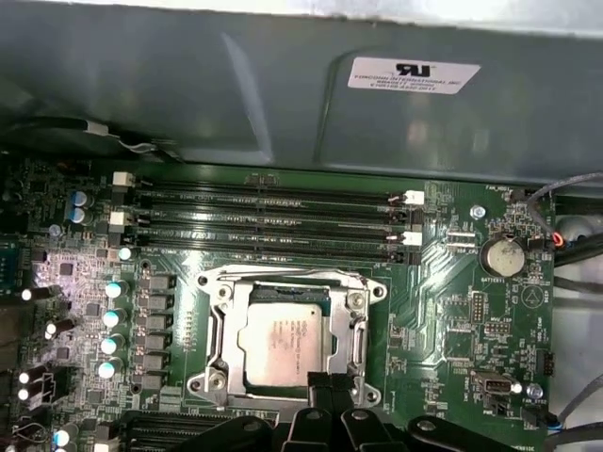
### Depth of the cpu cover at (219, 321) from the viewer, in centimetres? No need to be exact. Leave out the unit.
19

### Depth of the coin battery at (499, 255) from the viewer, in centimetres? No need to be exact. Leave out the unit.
20

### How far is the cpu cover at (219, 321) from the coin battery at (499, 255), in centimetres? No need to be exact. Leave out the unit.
15

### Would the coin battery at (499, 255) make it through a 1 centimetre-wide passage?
no

